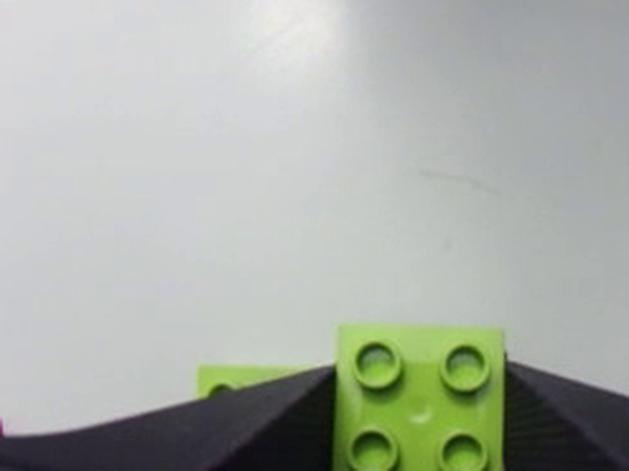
| estimated depth of the lime green brick located at [421, 393] | 11 centimetres |
| distance camera to the spot at pixel [586, 281] | 13 centimetres |
| the spot at pixel [497, 400] depth value | 10 centimetres |
| measured depth of the spot at pixel [189, 243] | 15 centimetres |
| estimated depth of the spot at pixel [273, 258] | 15 centimetres |
| the spot at pixel [469, 6] depth from viewpoint | 15 centimetres |
